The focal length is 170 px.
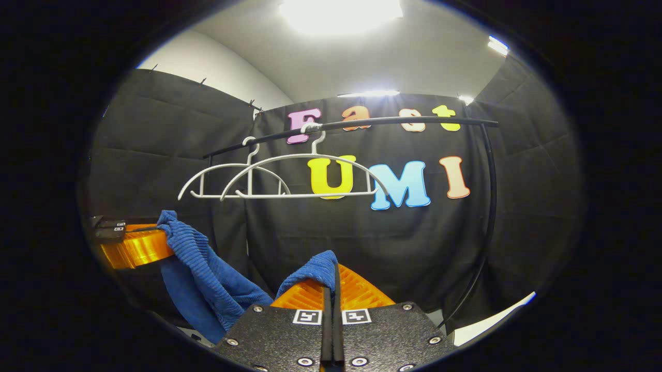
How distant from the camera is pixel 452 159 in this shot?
825 millimetres

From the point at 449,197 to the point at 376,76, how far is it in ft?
7.77

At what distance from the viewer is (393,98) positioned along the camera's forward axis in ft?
3.29

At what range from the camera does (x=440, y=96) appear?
912 millimetres

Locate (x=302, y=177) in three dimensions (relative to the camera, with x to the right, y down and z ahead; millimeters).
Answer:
(-201, -93, 1089)

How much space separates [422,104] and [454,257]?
120.6cm

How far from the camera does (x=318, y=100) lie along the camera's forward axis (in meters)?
1.13

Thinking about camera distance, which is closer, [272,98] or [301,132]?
[301,132]

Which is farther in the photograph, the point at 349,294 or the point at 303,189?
the point at 303,189

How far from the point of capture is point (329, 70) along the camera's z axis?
1.87 meters

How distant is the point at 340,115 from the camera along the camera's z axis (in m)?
1.07

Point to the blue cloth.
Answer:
[207, 268]

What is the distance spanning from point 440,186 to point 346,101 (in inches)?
36.91

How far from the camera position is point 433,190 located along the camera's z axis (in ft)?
2.73

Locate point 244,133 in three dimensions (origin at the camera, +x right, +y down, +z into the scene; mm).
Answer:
(-709, -521, 1137)

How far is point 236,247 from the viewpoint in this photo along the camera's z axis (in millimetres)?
902

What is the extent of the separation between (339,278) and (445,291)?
1.14 m

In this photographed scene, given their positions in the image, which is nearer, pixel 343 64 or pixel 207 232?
pixel 207 232
